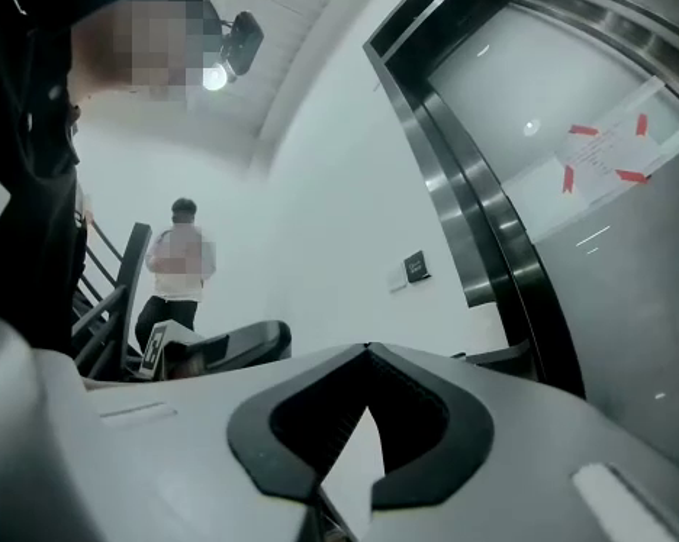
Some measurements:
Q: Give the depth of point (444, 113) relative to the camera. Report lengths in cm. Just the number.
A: 84
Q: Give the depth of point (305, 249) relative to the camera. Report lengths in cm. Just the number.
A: 163
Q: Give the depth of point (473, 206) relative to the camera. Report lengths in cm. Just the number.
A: 68
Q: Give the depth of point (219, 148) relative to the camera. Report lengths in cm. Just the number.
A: 408
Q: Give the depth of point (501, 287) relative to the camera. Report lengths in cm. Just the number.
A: 50
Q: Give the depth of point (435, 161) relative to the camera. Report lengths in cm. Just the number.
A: 62
